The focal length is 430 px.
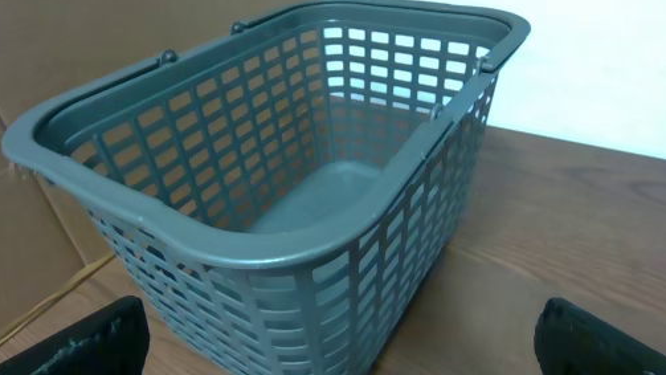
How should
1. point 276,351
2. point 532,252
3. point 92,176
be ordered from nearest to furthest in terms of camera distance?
point 92,176 → point 276,351 → point 532,252

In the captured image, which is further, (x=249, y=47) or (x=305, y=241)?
(x=249, y=47)

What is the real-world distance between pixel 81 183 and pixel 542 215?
56.4cm

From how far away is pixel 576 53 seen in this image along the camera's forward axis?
667 millimetres

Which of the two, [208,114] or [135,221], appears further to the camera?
[208,114]

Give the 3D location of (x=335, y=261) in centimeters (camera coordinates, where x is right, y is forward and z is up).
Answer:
(0.2, 26.6, -4.5)

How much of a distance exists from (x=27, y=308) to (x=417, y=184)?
501 millimetres

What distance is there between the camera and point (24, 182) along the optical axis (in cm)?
47.4

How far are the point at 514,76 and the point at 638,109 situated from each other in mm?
196

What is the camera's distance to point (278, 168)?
594 mm

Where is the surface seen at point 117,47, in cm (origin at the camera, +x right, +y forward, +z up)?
(-26.2, 51.6, 17.1)

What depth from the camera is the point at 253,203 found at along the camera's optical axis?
56.7 cm

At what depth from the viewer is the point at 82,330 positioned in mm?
78

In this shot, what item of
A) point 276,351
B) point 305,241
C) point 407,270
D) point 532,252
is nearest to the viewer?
point 305,241

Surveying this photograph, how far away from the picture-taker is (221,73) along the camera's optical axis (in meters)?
0.465

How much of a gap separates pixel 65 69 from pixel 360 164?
0.404m

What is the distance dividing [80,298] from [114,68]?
11.49 inches

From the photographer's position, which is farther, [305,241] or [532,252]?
[532,252]

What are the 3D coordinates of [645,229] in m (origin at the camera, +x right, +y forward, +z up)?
(0.413, 0.560, -0.056)

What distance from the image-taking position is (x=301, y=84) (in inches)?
23.06

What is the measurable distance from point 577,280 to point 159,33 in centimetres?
60.7

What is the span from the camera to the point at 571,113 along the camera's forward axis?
2.368 feet

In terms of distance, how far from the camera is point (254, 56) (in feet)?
1.639
